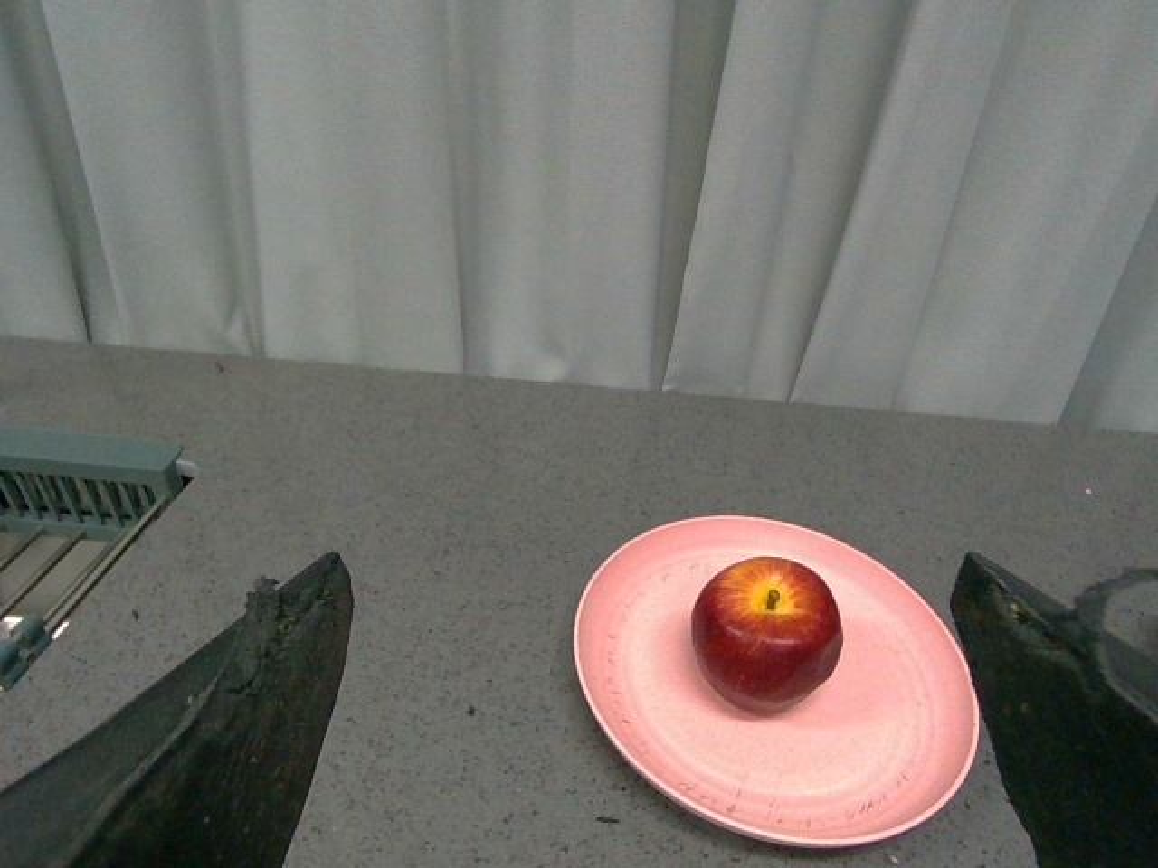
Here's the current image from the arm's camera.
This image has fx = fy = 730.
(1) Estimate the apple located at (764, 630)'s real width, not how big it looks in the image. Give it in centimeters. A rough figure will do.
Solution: 8 cm
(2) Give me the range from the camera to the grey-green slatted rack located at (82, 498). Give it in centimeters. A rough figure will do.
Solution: 61 cm
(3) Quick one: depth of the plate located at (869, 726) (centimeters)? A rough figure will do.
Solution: 40 cm
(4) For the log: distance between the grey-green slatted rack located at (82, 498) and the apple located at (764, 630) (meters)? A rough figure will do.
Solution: 0.57 m
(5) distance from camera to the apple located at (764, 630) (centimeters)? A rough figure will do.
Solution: 37 cm
